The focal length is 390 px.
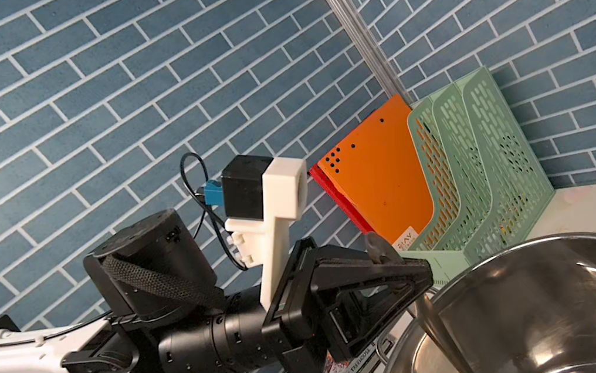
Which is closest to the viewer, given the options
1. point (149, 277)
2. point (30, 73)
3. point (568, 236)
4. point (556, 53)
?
point (149, 277)

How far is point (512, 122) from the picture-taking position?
2.232 feet

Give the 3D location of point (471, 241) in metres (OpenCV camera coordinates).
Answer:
(0.296, 0.088, 0.626)

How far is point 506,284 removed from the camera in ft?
1.31

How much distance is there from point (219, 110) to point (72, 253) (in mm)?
342

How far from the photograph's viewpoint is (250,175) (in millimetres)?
263

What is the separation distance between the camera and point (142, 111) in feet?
2.60

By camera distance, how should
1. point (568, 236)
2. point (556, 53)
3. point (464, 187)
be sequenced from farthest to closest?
1. point (464, 187)
2. point (556, 53)
3. point (568, 236)

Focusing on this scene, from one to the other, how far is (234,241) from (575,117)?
25.33 inches

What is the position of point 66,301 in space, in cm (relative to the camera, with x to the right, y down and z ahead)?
(-37.5, 18.2, 74.0)

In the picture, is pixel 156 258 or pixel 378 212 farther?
pixel 378 212

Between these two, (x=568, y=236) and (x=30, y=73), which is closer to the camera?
(x=568, y=236)

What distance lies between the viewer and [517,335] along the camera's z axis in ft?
1.32

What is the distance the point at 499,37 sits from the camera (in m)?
0.66

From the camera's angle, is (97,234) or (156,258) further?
(97,234)

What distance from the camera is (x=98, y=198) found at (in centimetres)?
76.3

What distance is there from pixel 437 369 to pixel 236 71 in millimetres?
650

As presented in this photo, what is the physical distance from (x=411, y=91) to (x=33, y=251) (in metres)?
0.77

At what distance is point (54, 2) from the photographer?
766 millimetres

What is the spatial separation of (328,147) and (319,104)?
9.0cm

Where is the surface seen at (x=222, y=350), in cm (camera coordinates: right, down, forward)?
(-5.0, 11.0, 29.1)

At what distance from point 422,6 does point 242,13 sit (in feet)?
1.18

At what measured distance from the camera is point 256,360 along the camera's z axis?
0.939ft
